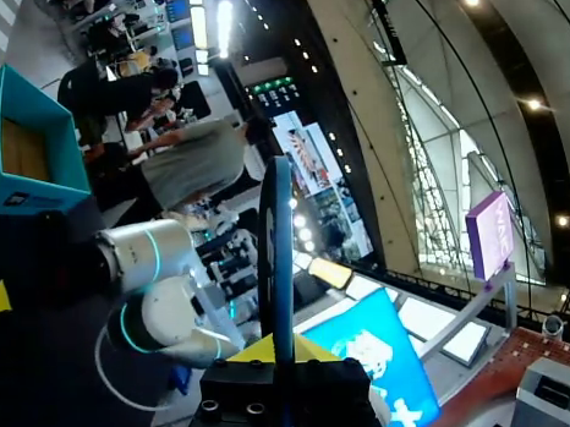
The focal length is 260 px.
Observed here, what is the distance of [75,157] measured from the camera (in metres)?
0.572

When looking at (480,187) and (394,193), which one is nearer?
(480,187)

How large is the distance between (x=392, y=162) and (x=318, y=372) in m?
6.823

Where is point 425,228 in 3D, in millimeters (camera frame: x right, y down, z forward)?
(3477, 311, 5767)

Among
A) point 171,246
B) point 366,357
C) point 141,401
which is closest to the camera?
point 171,246

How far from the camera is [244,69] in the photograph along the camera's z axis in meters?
6.604

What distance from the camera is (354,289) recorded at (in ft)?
15.367

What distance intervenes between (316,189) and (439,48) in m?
4.737

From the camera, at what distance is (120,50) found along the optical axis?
316.2cm

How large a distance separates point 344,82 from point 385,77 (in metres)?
1.201

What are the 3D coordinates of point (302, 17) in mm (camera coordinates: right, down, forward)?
(442, -5360, 5560)

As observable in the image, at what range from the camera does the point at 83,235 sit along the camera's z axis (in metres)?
0.665

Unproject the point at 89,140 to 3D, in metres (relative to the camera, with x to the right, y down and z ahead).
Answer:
(-1.573, -0.632, 1.600)

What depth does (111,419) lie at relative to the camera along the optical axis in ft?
1.139

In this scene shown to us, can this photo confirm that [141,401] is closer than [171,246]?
No

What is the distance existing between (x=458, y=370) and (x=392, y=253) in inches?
184.72

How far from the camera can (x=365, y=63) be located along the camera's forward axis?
18.727 feet

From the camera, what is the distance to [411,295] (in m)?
3.484

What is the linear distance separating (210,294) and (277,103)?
6.161m

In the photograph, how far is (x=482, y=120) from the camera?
382.2cm

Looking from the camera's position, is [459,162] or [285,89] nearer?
[459,162]

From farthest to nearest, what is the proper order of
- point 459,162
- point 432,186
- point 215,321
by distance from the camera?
1. point 432,186
2. point 459,162
3. point 215,321

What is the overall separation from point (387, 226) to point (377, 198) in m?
0.775
